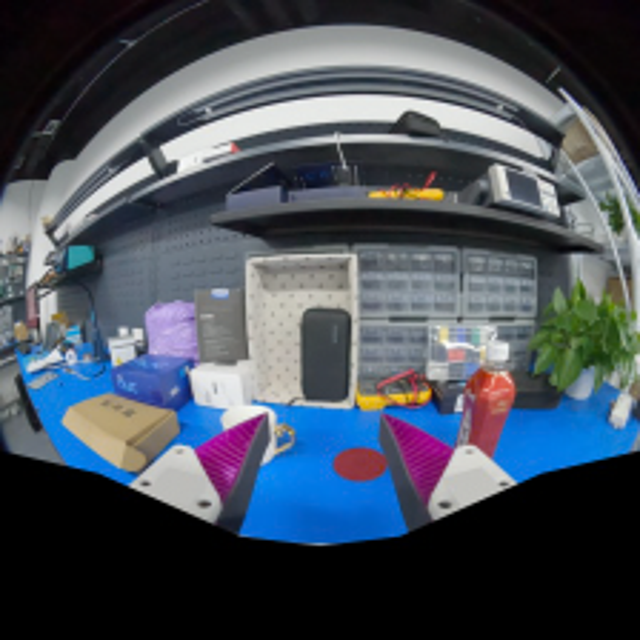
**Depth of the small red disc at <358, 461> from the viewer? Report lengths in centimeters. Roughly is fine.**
36 centimeters.

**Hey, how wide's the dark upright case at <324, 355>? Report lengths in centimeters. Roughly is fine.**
11 centimeters.

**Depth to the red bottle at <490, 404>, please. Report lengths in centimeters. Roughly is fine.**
21 centimeters.

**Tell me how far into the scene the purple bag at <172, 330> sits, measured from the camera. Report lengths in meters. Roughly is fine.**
0.62 meters.

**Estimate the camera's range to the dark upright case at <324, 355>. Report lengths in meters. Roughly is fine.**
0.55 meters.

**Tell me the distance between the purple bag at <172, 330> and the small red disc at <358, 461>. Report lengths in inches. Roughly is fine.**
23 inches.

